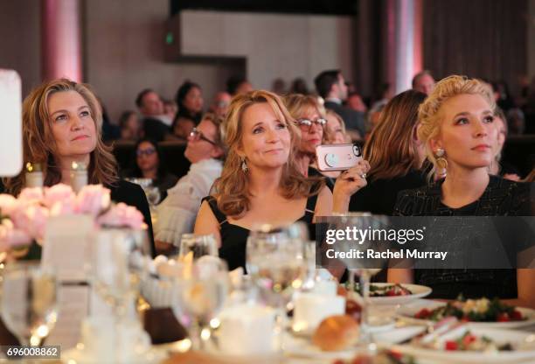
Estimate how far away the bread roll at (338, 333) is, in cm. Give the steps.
Opposite edges: (313, 333), (359, 333)
Physical size ~ 8.6 cm
Apparent size = 359 - 313 = 46 px
Focal length ~ 1630 px
Depth = focal length * physical size / apparent size = 1630 * 8.6 / 46 = 304.7 cm
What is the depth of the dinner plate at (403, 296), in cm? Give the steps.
Opposite edges: (369, 293), (430, 293)
Physical size ~ 14.9 cm
Apparent size = 430 - 369 = 61 px
Depth = focal length * physical size / apparent size = 1630 * 14.9 / 61 = 398.1 cm
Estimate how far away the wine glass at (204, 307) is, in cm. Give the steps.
Opposite edges: (199, 258), (202, 348)
Physical size ~ 15.8 cm
Apparent size = sqrt((202 - 199)**2 + (348 - 258)**2) = 90 px
Depth = focal length * physical size / apparent size = 1630 * 15.8 / 90 = 286.2 cm
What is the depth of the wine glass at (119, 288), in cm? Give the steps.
Opposite edges: (117, 229), (120, 363)
Physical size ~ 24.0 cm
Apparent size = sqrt((120 - 117)**2 + (363 - 229)**2) = 134 px
Depth = focal length * physical size / apparent size = 1630 * 24.0 / 134 = 291.9 cm
